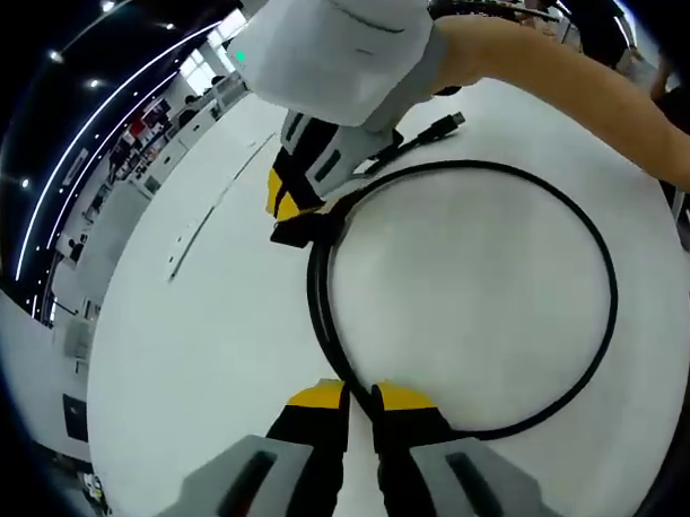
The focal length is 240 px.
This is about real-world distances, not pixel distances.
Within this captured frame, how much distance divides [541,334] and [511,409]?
0.047 metres

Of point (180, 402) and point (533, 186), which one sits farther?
point (180, 402)

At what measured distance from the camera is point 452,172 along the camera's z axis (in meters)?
0.179

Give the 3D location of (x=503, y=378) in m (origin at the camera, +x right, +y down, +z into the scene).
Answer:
(0.087, 0.066, 0.098)

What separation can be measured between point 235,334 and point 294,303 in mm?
65

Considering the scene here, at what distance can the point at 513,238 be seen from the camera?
133mm

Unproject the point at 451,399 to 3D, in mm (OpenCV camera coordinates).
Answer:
(58, 77, 106)

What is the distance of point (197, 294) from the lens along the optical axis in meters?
0.233

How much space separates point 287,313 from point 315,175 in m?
0.101

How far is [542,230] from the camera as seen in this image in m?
0.125

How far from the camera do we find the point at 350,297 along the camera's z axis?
16.0 centimetres

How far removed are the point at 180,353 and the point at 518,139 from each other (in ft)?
1.383

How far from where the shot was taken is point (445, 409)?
0.104 m

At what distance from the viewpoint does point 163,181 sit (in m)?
1.545

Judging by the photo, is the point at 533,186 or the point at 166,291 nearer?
the point at 533,186

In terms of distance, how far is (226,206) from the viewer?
0.299 metres

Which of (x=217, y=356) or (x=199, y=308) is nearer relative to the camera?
(x=217, y=356)
